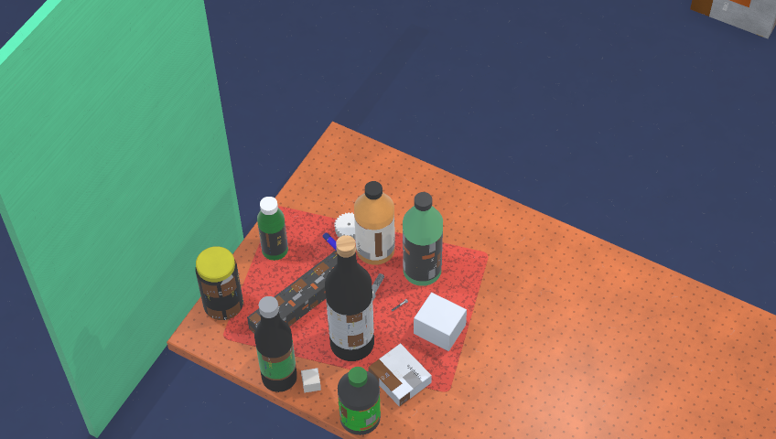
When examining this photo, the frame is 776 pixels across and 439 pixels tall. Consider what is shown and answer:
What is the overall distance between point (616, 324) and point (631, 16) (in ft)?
4.80

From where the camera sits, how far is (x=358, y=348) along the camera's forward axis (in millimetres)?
2396

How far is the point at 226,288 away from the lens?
239.5cm

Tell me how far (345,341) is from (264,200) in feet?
0.93

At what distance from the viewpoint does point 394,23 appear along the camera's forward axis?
3.71 metres

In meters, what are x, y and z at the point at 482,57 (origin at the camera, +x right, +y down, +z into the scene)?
(0.241, -0.414, 3.644)

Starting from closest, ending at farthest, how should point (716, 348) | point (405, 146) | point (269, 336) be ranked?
point (269, 336) < point (716, 348) < point (405, 146)

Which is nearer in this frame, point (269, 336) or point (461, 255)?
point (269, 336)

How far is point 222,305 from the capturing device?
7.980ft

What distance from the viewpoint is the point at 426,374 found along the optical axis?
2.38 metres

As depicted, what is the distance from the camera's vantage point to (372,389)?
227.1cm

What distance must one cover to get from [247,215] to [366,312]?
1101 millimetres

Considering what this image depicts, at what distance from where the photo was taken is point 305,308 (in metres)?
2.47

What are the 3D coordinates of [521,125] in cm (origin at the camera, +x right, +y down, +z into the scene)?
(32.7, -23.0, 351.4)

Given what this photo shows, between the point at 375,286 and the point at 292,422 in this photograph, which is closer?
the point at 375,286

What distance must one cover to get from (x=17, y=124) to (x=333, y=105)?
1.36 m

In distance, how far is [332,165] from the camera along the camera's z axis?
105.03 inches

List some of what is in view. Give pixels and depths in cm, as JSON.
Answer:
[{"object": "bottle", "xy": [374, 225], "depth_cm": 243.9}]
